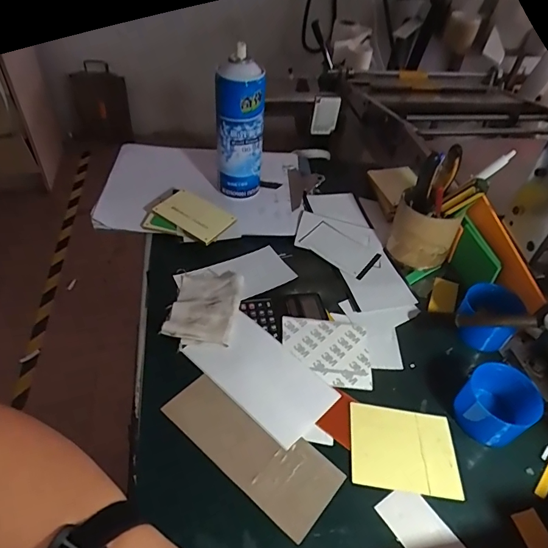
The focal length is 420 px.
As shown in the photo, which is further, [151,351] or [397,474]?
[151,351]

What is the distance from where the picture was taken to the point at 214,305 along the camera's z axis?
48.4 cm

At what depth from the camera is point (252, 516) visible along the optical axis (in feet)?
1.17

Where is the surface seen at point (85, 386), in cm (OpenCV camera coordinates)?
(-65.6, 39.3, 147.3)

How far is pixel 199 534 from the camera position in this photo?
34.6cm

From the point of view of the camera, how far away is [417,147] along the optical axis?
722 mm

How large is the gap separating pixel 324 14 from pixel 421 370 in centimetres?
199.7

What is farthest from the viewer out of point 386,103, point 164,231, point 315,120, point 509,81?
point 509,81

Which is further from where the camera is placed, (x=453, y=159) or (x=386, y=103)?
(x=386, y=103)

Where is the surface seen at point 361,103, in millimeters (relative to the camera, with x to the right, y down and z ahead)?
(184, -358, 886)

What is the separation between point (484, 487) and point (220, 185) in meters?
0.49

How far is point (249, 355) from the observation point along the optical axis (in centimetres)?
45.3

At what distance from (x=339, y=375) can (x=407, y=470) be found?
10.8cm

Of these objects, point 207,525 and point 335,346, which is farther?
point 335,346

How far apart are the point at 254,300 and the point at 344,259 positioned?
0.14 m

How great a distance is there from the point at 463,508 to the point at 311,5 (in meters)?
2.04

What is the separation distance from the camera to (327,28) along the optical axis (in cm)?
199.6

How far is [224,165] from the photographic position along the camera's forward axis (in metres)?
0.60

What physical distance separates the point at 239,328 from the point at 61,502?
0.24 m

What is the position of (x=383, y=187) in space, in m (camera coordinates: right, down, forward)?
(0.182, -0.144, 0.701)

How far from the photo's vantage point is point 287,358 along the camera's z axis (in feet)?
1.48

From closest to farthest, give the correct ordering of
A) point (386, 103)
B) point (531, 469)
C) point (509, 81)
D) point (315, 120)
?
point (531, 469)
point (315, 120)
point (386, 103)
point (509, 81)

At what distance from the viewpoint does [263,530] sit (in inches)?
13.80
